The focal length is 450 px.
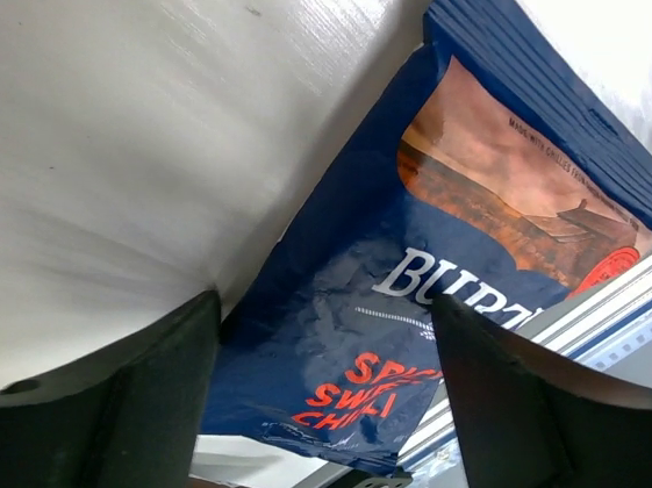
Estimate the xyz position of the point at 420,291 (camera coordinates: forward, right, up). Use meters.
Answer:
(0.137, 0.028, -0.014)

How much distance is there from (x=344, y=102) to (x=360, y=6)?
0.023 m

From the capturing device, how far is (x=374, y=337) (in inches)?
5.73

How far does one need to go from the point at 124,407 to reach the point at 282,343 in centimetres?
7.1

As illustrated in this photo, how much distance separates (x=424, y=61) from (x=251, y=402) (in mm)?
128

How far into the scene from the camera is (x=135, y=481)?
0.258 ft

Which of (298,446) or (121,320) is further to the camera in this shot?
(298,446)

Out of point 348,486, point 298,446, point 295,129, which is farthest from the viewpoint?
point 348,486

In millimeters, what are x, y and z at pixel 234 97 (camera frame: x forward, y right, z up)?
(105, -21, 34)

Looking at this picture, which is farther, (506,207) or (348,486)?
(348,486)

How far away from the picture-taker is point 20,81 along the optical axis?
0.090 metres

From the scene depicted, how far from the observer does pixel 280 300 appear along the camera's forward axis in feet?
0.442

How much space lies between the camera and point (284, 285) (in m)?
0.133

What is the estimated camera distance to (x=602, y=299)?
0.844ft

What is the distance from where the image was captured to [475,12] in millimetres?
100

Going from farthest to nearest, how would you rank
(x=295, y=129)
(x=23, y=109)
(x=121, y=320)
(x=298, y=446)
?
(x=298, y=446)
(x=121, y=320)
(x=295, y=129)
(x=23, y=109)

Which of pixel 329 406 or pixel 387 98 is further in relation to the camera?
pixel 329 406

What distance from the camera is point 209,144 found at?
0.367 ft

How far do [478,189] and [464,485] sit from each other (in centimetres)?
7.3

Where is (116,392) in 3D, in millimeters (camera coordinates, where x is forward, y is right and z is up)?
(72, -33, -24)

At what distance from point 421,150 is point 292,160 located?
35 millimetres

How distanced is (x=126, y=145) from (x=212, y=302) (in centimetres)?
4.8

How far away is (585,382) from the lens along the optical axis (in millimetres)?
72
